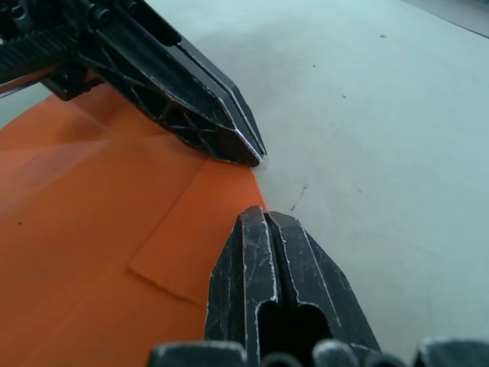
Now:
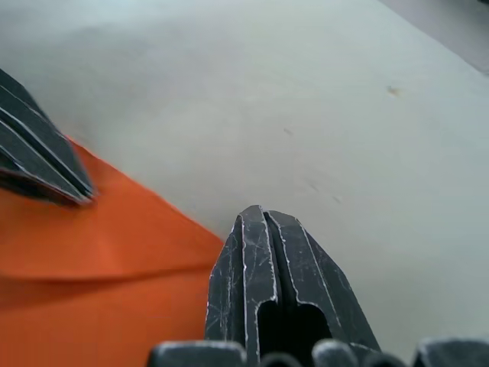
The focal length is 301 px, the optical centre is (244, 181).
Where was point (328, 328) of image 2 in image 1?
on the gripper
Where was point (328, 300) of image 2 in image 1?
on the gripper
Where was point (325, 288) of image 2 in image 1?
on the gripper
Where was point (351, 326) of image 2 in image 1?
on the gripper
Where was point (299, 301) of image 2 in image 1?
on the gripper
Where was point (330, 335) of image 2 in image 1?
on the gripper
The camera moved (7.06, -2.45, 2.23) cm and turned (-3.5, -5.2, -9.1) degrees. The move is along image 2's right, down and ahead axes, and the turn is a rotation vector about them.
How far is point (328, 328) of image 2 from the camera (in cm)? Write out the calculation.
Match in image 1: it moves with the camera, so can't triangulate
Estimated depth ≈ 5.4 cm
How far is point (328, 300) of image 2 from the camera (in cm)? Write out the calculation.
Match in image 1: it moves with the camera, so can't triangulate
Estimated depth ≈ 5.9 cm
